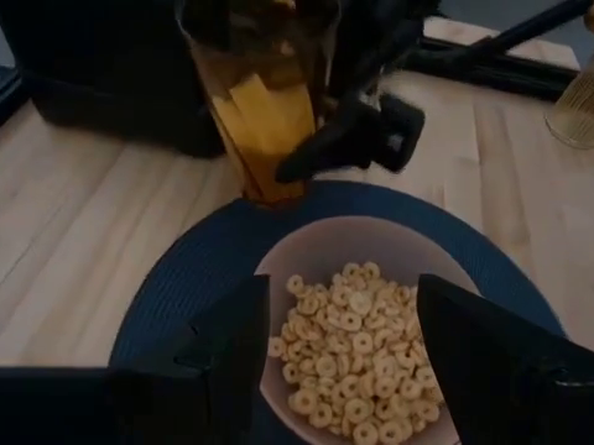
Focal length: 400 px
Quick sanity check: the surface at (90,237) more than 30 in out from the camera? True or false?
false
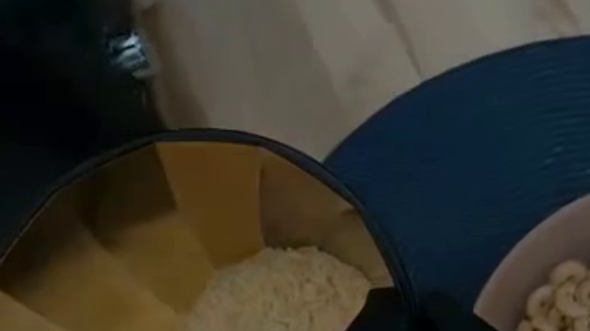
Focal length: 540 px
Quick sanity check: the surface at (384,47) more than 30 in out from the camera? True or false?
false
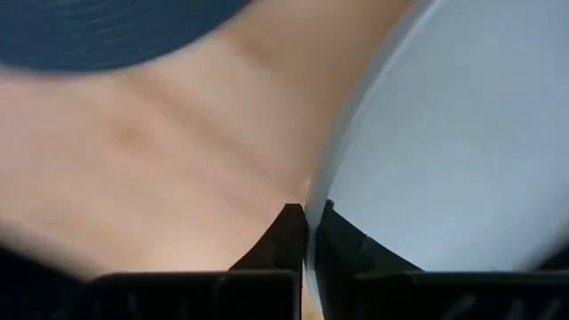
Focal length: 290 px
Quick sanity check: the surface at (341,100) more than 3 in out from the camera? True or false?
true
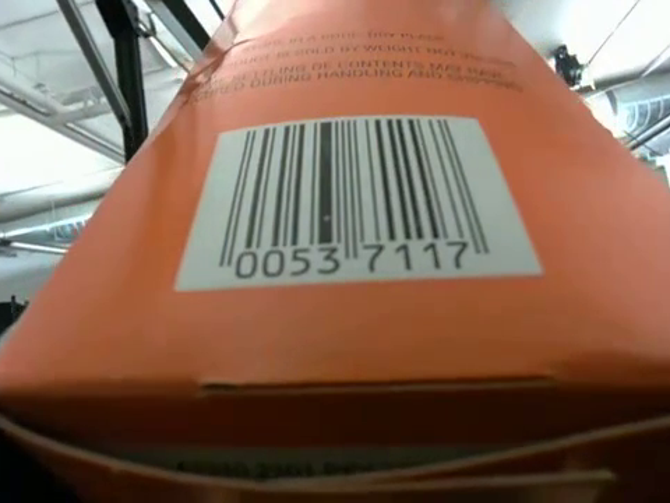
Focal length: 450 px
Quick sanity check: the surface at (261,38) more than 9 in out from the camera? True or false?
false
